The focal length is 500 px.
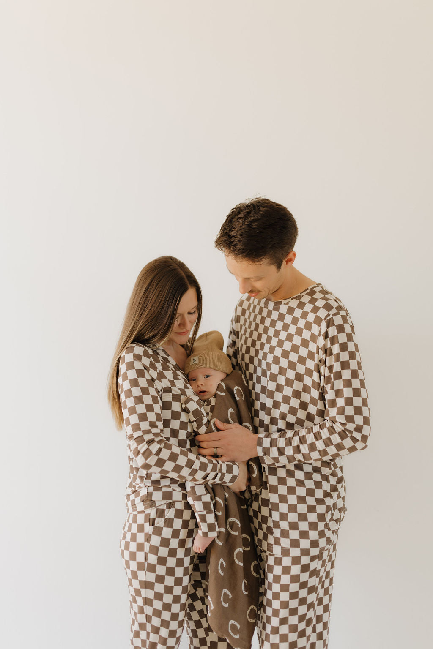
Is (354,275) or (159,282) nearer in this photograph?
(159,282)

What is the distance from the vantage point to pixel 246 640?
148cm

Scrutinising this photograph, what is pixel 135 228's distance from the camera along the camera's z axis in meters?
2.11

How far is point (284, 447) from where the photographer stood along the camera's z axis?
1.47 m

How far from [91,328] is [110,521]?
2.77 feet

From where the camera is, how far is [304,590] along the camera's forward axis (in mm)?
1489

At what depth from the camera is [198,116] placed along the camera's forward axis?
2.04m

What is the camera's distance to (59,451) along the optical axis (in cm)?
217

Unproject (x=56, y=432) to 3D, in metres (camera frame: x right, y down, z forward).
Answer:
(-0.69, 0.47, 2.16)

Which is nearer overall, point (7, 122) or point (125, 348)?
point (125, 348)

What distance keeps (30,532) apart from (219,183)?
1712mm

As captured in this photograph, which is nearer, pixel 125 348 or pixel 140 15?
pixel 125 348

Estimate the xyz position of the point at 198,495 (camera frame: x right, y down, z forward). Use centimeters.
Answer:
(-5, 48, 141)

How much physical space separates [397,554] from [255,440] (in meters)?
0.98

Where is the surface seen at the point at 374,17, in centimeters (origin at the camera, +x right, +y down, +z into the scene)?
(59, -116, 188)

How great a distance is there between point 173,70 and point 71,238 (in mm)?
810

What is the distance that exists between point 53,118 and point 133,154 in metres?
0.38

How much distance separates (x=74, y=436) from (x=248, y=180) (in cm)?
131

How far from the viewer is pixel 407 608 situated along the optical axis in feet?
6.67

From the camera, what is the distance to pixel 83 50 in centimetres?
208

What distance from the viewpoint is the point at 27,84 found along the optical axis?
2.11 m
